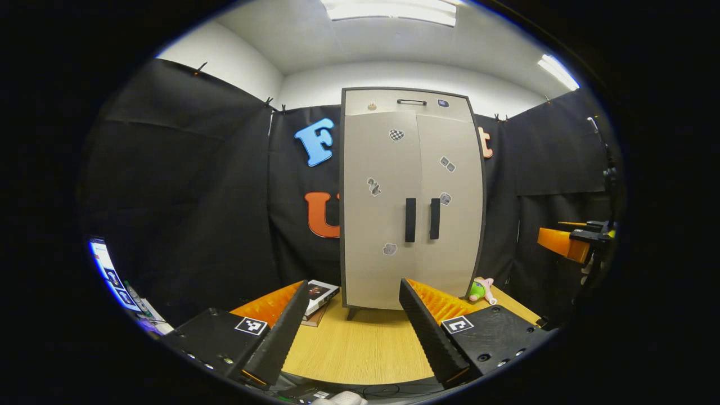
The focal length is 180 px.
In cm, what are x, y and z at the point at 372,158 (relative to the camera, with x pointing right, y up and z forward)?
(3.9, 15.3, 51.7)

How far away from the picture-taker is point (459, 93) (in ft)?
4.047

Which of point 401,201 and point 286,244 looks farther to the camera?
point 286,244

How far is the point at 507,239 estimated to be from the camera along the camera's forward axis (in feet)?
3.426

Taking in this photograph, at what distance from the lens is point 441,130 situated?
0.516 meters

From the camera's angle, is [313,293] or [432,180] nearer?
[432,180]

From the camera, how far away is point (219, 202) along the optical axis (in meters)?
0.675

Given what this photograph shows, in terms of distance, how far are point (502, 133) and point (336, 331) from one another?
6.094 ft

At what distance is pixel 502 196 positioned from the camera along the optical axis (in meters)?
1.034

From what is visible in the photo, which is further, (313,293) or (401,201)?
(313,293)

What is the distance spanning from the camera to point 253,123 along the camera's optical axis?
82.7cm

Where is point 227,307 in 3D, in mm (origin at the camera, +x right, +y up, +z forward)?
(-688, -616, 595)

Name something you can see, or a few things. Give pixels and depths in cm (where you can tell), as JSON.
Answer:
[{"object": "wooden table", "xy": [360, 349]}, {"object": "lit screen", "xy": [109, 272]}, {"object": "beige shoe cabinet", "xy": [410, 197], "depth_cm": 49.2}]

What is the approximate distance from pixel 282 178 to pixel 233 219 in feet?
1.383

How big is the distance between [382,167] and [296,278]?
1.018 meters

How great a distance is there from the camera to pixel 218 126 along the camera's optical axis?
0.588 meters

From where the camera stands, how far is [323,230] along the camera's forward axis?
105.6 cm

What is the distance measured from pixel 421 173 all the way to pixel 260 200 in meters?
0.907
